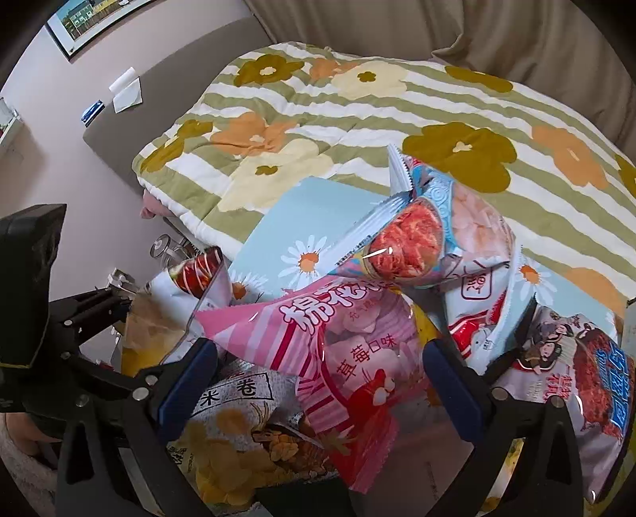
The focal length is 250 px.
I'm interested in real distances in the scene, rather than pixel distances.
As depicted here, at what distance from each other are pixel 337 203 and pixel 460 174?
0.342 m

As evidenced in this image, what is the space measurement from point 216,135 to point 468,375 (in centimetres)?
76.7

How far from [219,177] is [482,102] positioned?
0.779 meters

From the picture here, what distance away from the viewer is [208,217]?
0.504m

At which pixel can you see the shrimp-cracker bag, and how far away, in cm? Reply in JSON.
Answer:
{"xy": [413, 243], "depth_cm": 10.0}

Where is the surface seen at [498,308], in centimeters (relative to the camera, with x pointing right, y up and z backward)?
(9.5, -1.9, -10.3)

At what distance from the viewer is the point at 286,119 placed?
2.058ft

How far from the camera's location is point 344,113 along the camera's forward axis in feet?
1.872

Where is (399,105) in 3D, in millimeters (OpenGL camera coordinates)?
(217, 445, -518)

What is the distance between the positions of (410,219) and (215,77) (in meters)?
1.231

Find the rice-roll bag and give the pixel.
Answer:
(243, 434)

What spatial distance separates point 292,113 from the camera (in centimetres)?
64.6

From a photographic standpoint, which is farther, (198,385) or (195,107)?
(195,107)

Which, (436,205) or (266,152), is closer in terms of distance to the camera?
(436,205)

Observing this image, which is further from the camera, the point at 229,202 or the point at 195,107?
the point at 195,107

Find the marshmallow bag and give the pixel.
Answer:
(350, 358)

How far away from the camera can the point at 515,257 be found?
9.4 centimetres

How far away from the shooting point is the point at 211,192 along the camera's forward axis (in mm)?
533

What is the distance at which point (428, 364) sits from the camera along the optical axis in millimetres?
96

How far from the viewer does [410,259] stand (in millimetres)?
100
